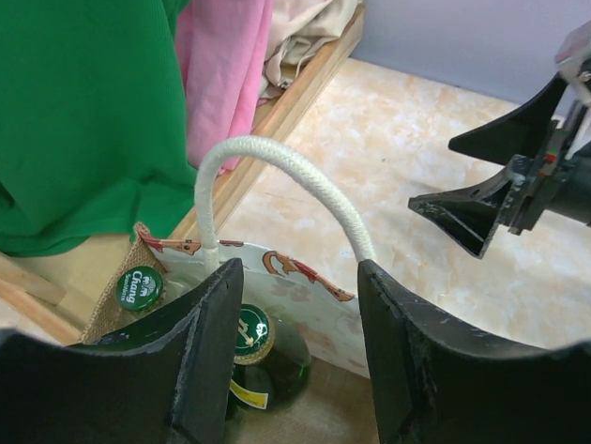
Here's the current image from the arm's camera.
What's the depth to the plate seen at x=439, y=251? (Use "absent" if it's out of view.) absent
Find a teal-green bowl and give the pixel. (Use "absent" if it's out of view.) absent
